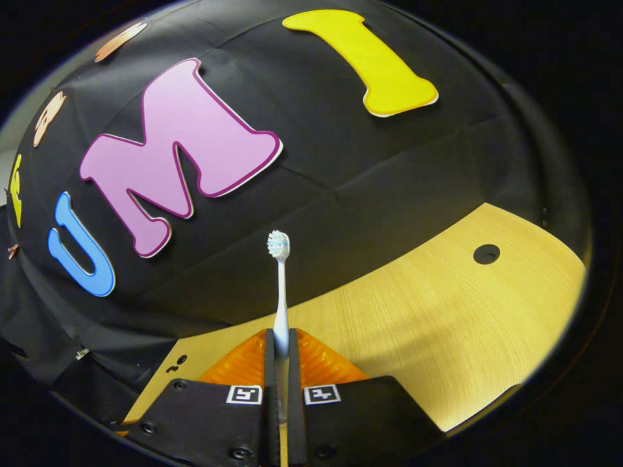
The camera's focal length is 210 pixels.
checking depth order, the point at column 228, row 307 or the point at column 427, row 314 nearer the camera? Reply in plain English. Between the point at column 228, row 307 and the point at column 427, row 314, the lens is nearest to the point at column 427, row 314.
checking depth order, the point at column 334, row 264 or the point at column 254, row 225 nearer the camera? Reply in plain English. Between the point at column 334, row 264 and the point at column 254, row 225, the lens is nearest to the point at column 254, row 225.
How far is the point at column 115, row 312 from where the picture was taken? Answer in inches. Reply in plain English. From the viewpoint of this photo, the point at column 115, row 312 is 16.7 inches away.
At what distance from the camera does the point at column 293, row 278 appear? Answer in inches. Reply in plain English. The estimated depth of the point at column 293, row 278 from the camera is 16.4 inches.
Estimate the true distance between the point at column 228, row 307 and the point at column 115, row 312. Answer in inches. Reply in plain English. A string stretched from the point at column 228, row 307 to the point at column 115, row 312 would measure 18.7 inches.
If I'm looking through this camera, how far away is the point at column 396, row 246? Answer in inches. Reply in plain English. Looking through the camera, the point at column 396, row 246 is about 16.1 inches away.
